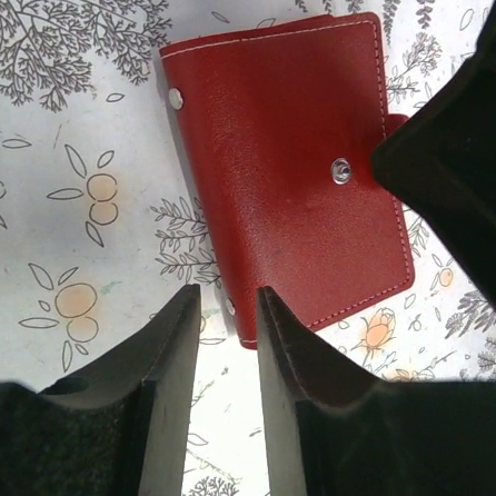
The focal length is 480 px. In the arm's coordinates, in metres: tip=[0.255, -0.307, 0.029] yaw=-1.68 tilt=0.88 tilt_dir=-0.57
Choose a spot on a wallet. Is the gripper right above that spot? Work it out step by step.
Wallet: pixel (277, 95)
Going straight down, the gripper lands at: (197, 280)
Gap right in the picture ≈ 0.019 m
Gap up in the picture ≈ 0.063 m
Picture right, in the arm's axes = (cos(yaw), sin(yaw)) = (cos(-1.68), sin(-1.68)) = (-0.109, -0.994)
Picture up, in the arm's axes = (-sin(yaw), cos(yaw)) = (0.994, -0.109)
Move = gap right × picture right + gap up × picture up = 0.019 × (-0.109, -0.994) + 0.063 × (0.994, -0.109) = (0.061, -0.026) m
New position = tip + move = (0.255, -0.307) + (0.061, -0.026) = (0.316, -0.333) m
Distance to move = √(0.061² + (-0.026)²) = 0.066 m
Lined up (within 0.02 m)? 0.066 ≥ 0.02, so no
